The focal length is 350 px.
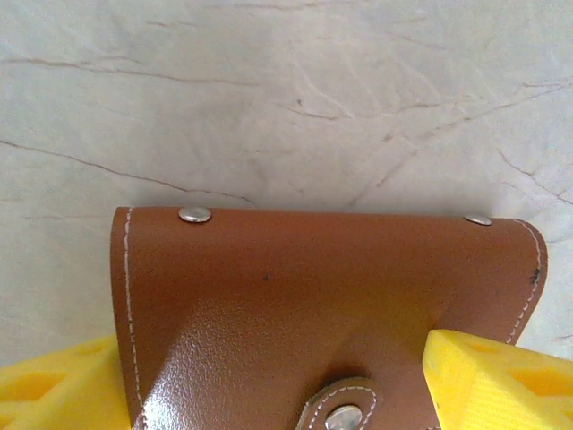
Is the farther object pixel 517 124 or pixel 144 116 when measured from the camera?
pixel 517 124

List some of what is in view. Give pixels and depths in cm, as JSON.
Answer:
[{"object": "small flat brown leather wallet", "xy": [295, 296], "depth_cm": 7.7}, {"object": "silver stud", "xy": [345, 415], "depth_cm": 9.1}]

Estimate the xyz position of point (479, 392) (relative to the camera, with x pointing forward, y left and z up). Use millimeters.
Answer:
(69, -39, -35)

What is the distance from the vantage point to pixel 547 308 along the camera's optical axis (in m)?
0.13

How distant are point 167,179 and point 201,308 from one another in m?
0.03

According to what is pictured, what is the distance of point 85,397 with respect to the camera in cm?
6.6

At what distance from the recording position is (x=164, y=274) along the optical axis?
0.227ft

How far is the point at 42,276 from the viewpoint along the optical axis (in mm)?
84

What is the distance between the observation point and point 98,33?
6.8 centimetres

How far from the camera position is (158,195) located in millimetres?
83

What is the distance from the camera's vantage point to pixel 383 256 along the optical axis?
80mm

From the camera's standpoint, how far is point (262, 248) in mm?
74

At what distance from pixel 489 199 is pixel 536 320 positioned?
61 millimetres

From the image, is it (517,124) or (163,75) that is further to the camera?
(517,124)

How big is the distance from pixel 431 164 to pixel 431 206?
0.01 metres

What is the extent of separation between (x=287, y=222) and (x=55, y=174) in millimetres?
52

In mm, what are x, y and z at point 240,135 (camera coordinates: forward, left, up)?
(81, 9, 19)
